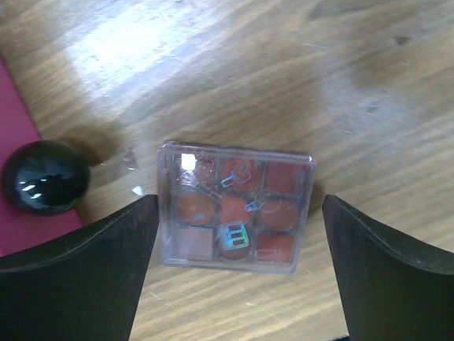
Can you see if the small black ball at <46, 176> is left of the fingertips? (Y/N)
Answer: Y
